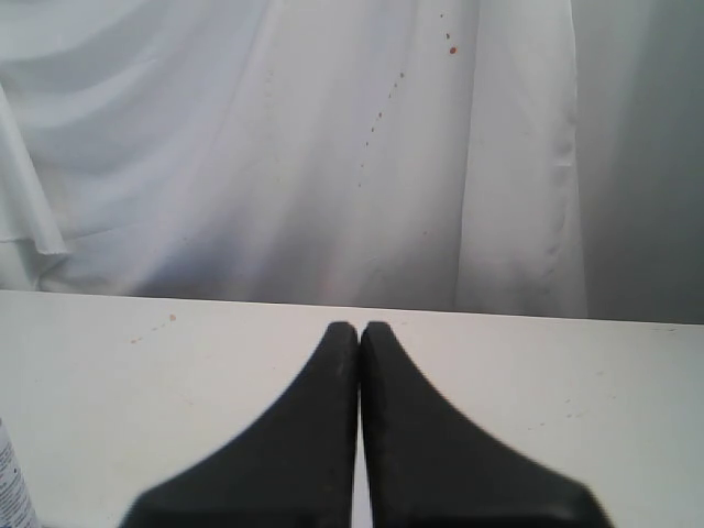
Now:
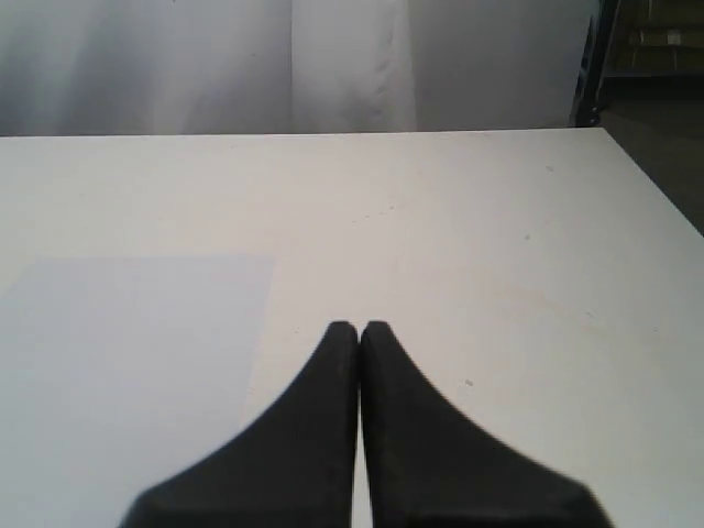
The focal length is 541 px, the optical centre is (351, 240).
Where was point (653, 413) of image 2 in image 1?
out of view
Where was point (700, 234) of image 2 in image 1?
out of view
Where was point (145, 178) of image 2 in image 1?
hidden
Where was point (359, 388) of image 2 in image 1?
on the gripper
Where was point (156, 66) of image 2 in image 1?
[338, 244]
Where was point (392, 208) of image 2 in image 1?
[571, 417]
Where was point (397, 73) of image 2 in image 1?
[567, 255]
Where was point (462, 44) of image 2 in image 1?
[638, 227]
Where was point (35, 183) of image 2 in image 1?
[235, 355]
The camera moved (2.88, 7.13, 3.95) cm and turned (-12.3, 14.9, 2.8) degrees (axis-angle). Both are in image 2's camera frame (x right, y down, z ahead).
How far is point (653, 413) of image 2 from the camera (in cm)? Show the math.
In image 1: out of view, so can't triangulate
Depth by eye: about 32.5 cm
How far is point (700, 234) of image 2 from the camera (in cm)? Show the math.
In image 1: out of view, so can't triangulate
Depth by eye: about 47.7 cm
